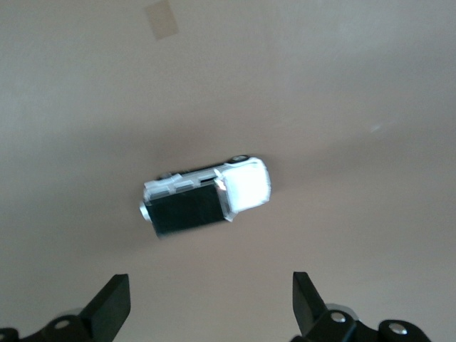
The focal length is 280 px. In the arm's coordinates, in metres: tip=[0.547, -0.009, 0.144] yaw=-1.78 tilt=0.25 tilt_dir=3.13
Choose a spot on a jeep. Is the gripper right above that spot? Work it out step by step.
Jeep: pixel (206, 200)
Where the gripper would land: (213, 202)
Error right in the image ≈ -0.006 m
Error up in the image ≈ 0.003 m
Image right, in the arm's axes = (cos(yaw), sin(yaw)) = (cos(-1.78), sin(-1.78)) = (-0.208, -0.978)
Image up, in the arm's axes = (-sin(yaw), cos(yaw)) = (0.978, -0.208)
Move = error right × image right + error up × image up = -0.006 × (-0.208, -0.978) + 0.003 × (0.978, -0.208) = (0.004, 0.005) m
New position = tip + move = (0.547, -0.009) + (0.004, 0.005) = (0.551, -0.004) m
Distance to move = √(0.004² + 0.005²) = 0.006 m
Lined up (within 0.02 m)? 0.006 < 0.02, so yes
